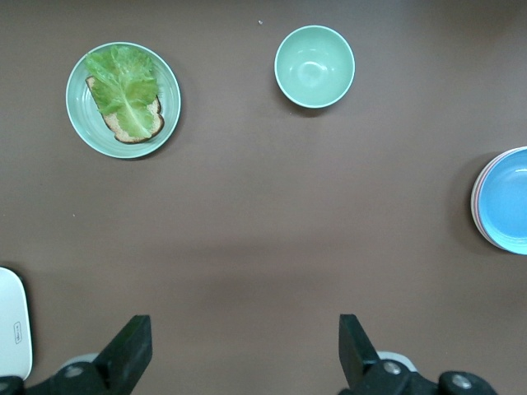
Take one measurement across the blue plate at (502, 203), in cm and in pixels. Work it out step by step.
Actual size ≈ 16.6 cm
Edge pixels: (502, 157), (502, 248)
Size in the image = 248 − 157 = 91 px
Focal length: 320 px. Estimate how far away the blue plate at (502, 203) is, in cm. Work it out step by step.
Distance = focal length × actual size / size in the image = 320 × 16.6 / 91 = 58.4 cm
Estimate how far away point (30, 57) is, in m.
0.570
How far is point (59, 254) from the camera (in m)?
0.603
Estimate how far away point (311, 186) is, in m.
0.600
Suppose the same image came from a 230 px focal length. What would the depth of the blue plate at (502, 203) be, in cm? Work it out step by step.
Distance = focal length × actual size / size in the image = 230 × 16.6 / 91 = 42.0 cm
